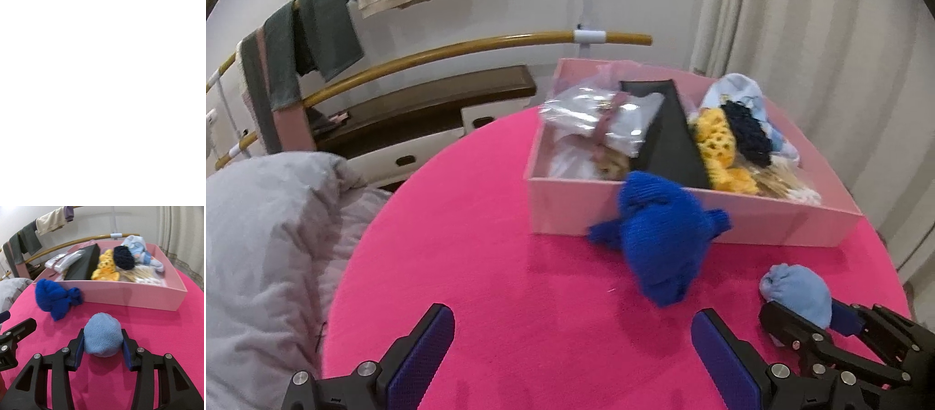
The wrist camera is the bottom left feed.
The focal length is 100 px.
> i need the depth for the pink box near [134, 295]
0.132 metres.
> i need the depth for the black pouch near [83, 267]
0.178 metres.
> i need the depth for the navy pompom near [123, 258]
0.162 metres.
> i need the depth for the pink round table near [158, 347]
0.108 metres.
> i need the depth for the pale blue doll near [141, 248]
0.185 metres.
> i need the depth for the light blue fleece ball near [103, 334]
0.091 metres.
